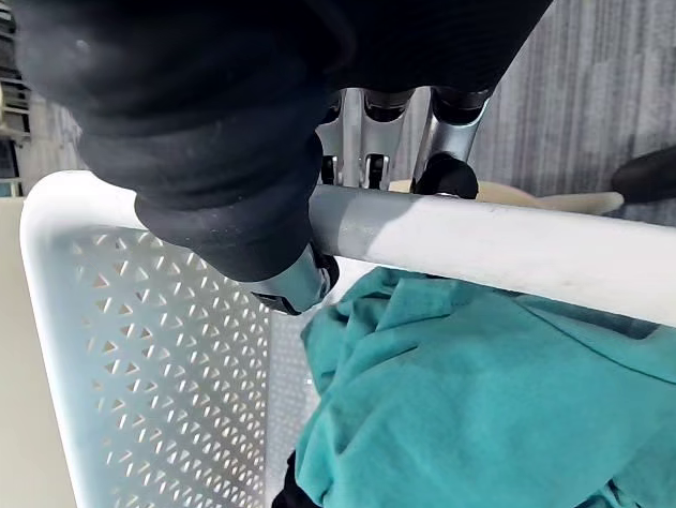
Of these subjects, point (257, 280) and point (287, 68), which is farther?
point (257, 280)

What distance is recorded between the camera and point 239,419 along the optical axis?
0.802 ft

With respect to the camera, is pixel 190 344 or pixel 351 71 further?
pixel 190 344

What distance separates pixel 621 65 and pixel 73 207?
0.690 m

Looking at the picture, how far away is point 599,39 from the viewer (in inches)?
20.00

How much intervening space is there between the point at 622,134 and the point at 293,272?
63.6 cm

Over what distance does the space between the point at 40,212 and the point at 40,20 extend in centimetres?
9.5

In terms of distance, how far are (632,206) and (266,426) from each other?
585 millimetres

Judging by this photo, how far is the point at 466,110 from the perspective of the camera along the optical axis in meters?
0.122

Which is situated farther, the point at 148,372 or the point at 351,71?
the point at 148,372

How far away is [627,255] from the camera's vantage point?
71 millimetres

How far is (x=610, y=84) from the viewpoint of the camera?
0.506m

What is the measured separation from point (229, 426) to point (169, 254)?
0.498 feet

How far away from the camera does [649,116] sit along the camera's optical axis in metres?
0.481

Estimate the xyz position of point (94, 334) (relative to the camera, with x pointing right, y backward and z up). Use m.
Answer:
(-0.102, -0.133, -0.034)

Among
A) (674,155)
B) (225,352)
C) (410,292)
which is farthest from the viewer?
(674,155)

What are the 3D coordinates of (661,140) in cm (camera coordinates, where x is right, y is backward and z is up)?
(46.1, -47.5, 16.1)

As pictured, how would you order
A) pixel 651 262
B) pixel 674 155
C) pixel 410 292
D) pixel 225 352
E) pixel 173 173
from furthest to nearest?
pixel 674 155, pixel 225 352, pixel 410 292, pixel 651 262, pixel 173 173

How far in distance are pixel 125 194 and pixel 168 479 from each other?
192mm

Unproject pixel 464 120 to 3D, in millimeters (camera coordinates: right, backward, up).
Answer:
(47, -125, 50)

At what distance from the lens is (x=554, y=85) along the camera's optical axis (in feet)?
1.808

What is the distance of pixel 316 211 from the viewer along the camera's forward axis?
90 millimetres

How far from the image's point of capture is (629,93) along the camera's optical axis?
1.617 ft
